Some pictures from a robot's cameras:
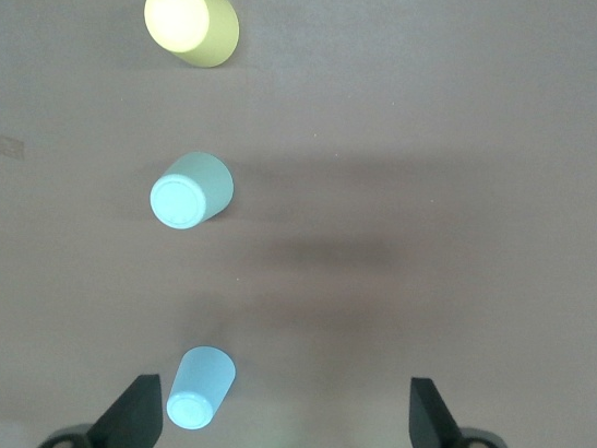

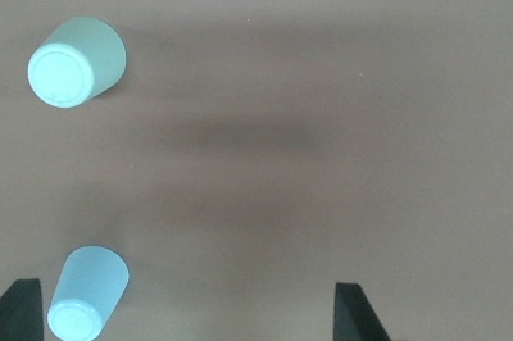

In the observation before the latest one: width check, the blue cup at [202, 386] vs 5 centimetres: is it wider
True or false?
true
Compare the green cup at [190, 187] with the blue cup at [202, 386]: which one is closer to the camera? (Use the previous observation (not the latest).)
the green cup
